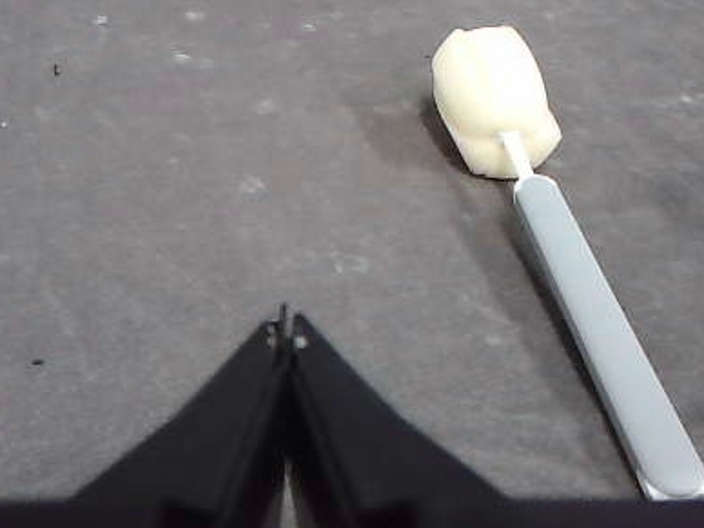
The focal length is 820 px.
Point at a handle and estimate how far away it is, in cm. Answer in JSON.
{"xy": [668, 469], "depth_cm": 25.0}
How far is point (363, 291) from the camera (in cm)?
33.2
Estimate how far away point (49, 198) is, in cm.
38.0
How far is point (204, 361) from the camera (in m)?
0.294
